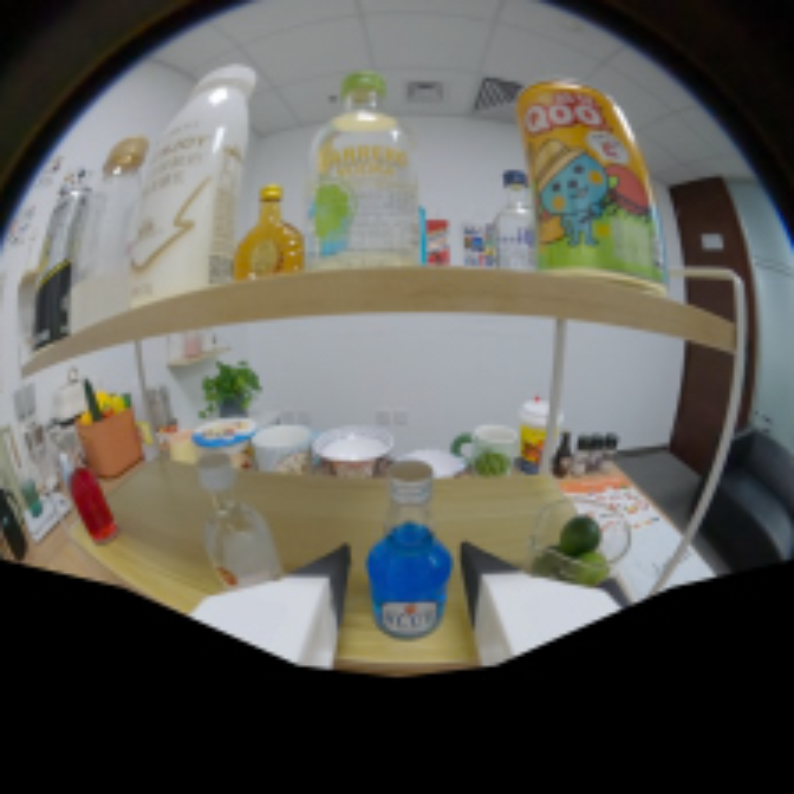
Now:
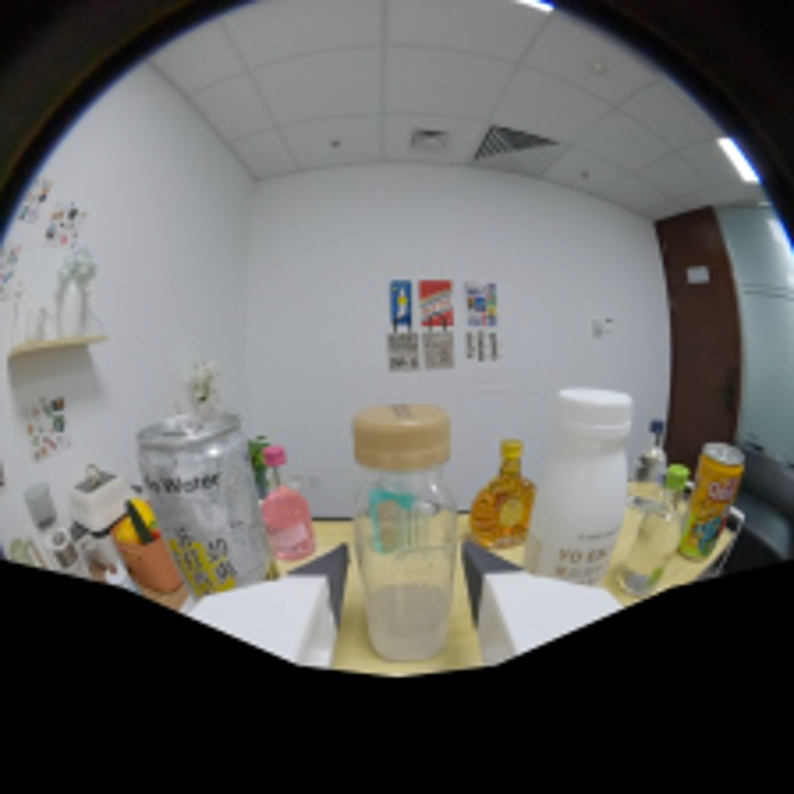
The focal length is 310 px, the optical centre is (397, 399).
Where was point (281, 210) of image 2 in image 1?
[282, 160]
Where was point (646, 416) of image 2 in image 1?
[660, 381]
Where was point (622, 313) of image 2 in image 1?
hidden
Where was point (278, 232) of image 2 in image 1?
[278, 179]
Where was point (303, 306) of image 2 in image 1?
hidden
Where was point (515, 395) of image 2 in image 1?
[513, 339]
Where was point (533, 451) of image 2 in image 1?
hidden
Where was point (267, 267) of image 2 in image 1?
hidden
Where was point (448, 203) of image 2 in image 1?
[446, 149]
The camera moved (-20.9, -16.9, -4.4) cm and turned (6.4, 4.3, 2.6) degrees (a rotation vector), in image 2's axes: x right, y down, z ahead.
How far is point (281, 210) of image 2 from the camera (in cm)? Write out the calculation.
In image 1: (282, 160)
Lens distortion: too large to triangulate
Estimated depth ~ 172.3 cm
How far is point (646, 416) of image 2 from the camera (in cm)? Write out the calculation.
In image 1: (660, 381)
Lens distortion: too large to triangulate
Estimated depth ~ 209.7 cm
